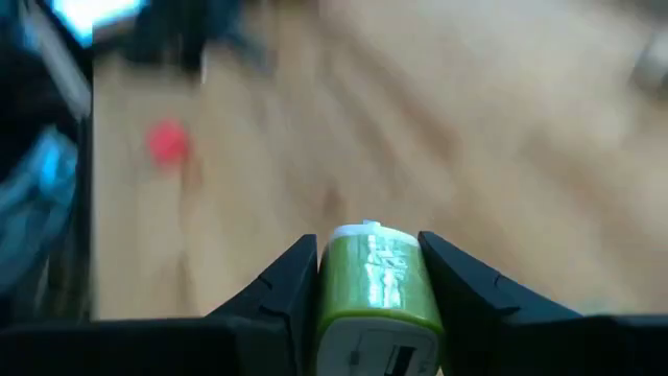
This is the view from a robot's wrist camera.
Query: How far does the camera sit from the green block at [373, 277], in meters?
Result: That's 0.076 meters.
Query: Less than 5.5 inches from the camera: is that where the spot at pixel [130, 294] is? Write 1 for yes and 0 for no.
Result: 0
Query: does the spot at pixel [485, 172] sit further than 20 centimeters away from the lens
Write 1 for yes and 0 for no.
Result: 1
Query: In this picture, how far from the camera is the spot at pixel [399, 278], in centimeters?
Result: The depth is 7.8 centimeters.
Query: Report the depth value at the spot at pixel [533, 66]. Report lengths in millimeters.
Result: About 406 millimeters from the camera.
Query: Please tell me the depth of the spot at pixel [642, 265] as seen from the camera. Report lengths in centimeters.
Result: The depth is 26.6 centimeters.
